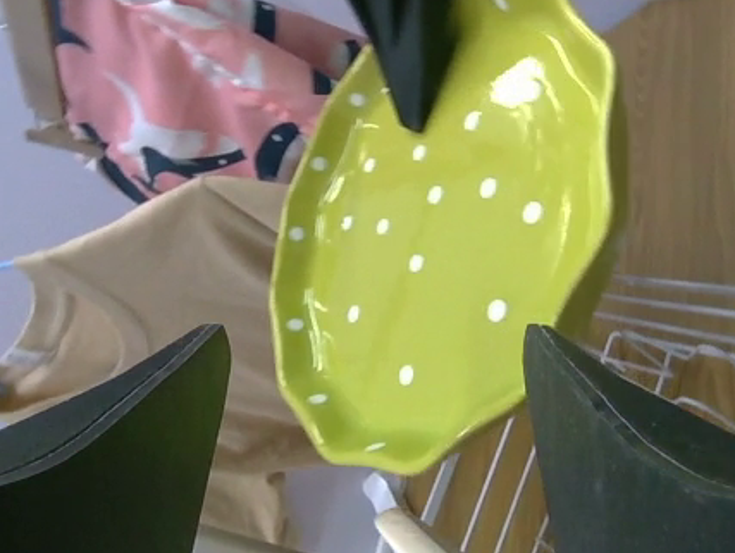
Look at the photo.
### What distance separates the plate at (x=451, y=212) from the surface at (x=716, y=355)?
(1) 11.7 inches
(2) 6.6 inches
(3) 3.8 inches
1

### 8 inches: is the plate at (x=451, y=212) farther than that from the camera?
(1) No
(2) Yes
2

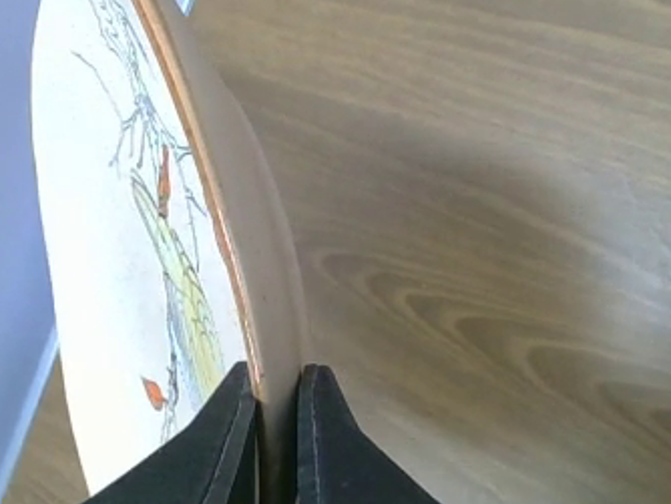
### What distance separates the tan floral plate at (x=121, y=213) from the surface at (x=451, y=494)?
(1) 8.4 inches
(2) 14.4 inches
1

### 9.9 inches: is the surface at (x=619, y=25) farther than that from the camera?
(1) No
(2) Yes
2

